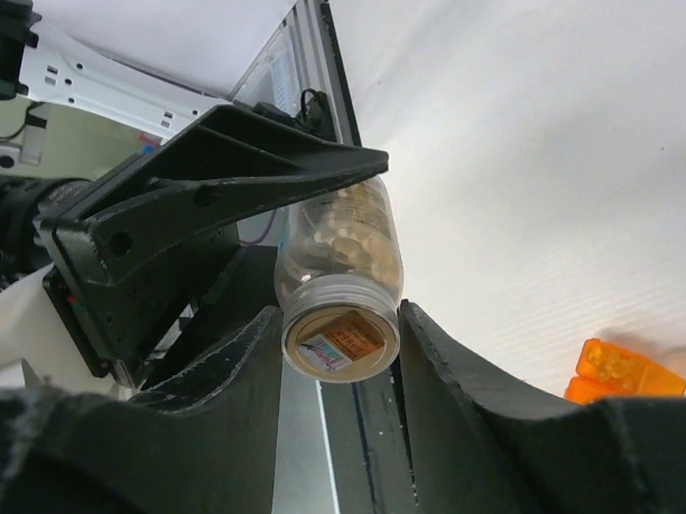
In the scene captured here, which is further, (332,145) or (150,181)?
(332,145)

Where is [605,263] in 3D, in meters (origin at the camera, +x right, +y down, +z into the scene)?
(0.195, 0.005, 0.321)

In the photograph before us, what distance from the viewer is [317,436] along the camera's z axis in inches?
2.76

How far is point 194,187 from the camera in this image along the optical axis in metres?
0.148

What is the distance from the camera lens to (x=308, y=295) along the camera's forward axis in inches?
5.52

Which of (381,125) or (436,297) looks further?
(381,125)

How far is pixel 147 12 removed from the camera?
704 millimetres

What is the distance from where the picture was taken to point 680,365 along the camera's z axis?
0.278 meters

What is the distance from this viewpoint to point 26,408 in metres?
0.034

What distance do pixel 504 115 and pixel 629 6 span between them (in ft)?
0.385

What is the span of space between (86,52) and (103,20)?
35.0cm

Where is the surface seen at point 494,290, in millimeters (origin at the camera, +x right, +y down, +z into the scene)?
(135, 30, 387)

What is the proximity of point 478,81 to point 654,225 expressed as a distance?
217 millimetres

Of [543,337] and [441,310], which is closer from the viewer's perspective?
[543,337]

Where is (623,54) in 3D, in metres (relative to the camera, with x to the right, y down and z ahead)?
(0.215, -0.155, 0.331)

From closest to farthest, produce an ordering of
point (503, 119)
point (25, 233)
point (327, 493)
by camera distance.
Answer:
point (25, 233) → point (503, 119) → point (327, 493)

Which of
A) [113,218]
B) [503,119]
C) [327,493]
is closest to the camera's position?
[113,218]

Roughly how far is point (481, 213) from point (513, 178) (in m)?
0.042

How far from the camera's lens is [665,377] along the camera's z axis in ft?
0.829

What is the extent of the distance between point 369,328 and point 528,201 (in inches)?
12.16

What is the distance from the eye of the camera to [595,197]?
332mm

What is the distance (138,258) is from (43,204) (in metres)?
0.069

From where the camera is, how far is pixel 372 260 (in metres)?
0.154
